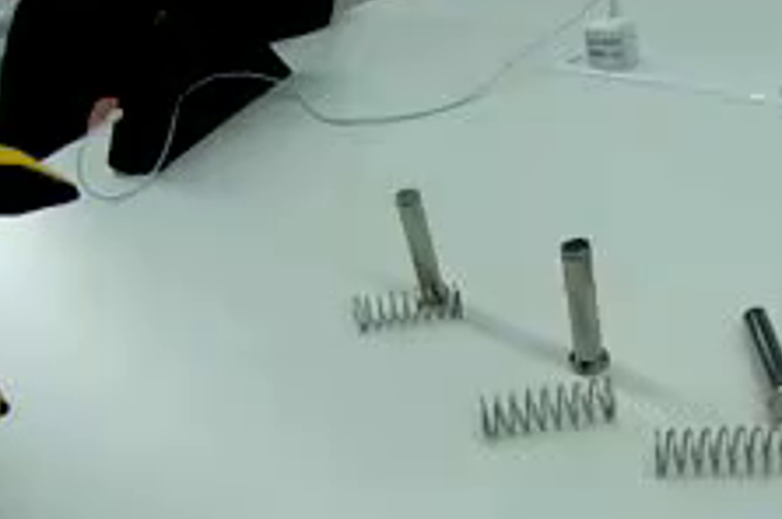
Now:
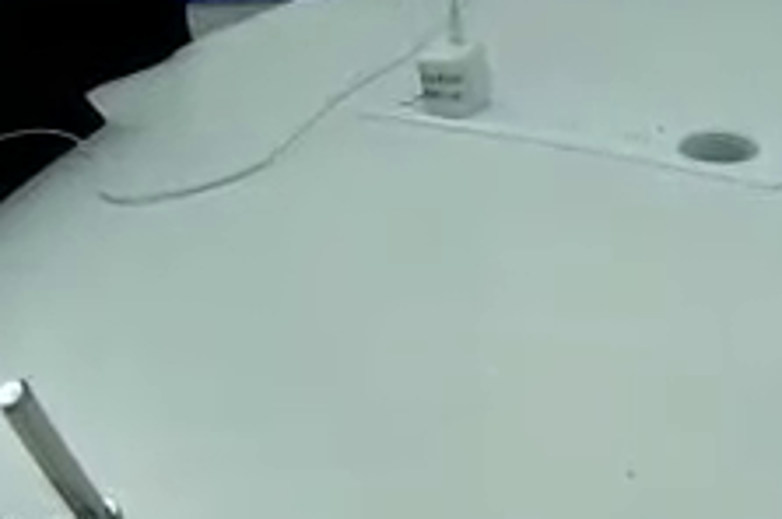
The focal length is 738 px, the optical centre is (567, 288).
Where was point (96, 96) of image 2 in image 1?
[279, 48]
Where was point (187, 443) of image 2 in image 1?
[490, 252]
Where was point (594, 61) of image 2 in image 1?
[708, 34]
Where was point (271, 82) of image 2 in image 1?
[442, 44]
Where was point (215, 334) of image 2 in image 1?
[485, 196]
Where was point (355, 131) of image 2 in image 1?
[536, 79]
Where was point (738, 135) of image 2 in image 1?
out of view
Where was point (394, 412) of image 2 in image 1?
[632, 229]
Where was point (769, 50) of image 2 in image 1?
out of view
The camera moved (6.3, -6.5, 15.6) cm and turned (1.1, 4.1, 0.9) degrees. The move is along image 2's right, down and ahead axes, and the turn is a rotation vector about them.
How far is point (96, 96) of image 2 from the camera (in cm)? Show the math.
Same point in image 1: (279, 48)
Lens distortion: too large to triangulate
Estimated depth ~ 65.0 cm
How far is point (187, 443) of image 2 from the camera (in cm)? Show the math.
Same point in image 1: (490, 252)
Lens distortion: too large to triangulate
Estimated depth ~ 22.7 cm
